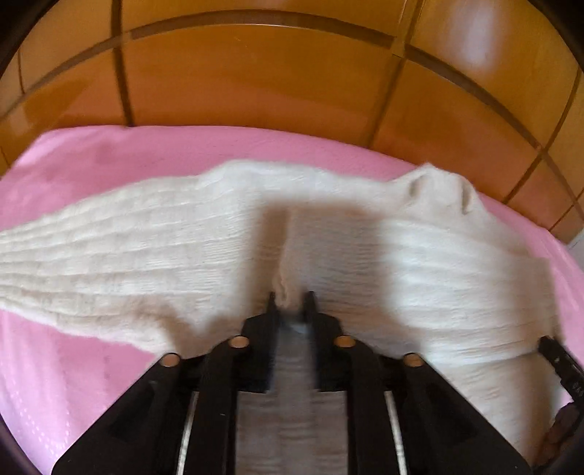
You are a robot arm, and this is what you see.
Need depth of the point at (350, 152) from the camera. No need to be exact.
Roughly 26 cm from the viewpoint.
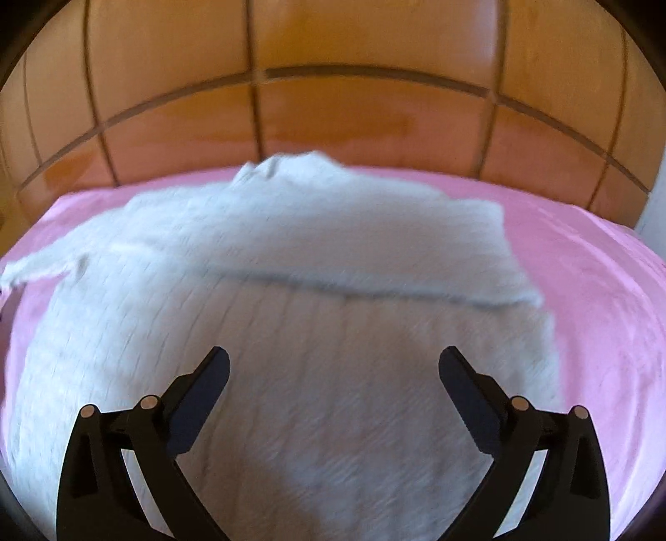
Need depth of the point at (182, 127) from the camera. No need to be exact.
Roughly 35 cm from the viewpoint.
